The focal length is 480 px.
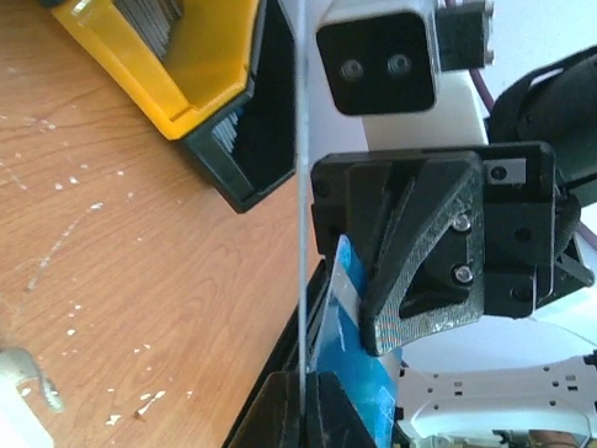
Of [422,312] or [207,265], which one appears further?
[207,265]

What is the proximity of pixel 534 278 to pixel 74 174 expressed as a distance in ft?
0.853

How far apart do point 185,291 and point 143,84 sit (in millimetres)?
176

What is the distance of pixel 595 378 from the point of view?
446 mm

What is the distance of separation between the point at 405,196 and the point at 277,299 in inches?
17.29

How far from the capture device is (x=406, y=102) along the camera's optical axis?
0.613 ft

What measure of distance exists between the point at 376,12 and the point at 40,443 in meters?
0.271

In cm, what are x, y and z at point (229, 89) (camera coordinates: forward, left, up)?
(34.7, 5.0, 9.7)

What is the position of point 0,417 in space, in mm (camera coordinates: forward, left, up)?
(236, 149, -97)

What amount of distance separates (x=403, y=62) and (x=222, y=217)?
326mm

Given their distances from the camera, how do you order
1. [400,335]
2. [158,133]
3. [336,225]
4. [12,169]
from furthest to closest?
[158,133], [12,169], [336,225], [400,335]

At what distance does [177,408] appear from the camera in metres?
0.382

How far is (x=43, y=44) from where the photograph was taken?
0.278 meters

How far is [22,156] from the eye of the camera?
26.0 cm

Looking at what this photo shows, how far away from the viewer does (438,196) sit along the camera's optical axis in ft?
0.547

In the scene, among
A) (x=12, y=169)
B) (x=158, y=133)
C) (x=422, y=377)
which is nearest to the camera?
(x=12, y=169)

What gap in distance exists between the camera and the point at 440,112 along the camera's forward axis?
0.197 meters

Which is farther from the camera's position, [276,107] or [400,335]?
[276,107]

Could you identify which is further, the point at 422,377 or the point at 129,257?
the point at 422,377

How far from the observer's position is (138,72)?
30.1 centimetres

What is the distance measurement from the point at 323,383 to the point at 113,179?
28.4 cm

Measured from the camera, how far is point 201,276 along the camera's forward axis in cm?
43.1

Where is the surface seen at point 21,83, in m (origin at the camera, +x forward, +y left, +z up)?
(0.262, 0.153, 0.078)
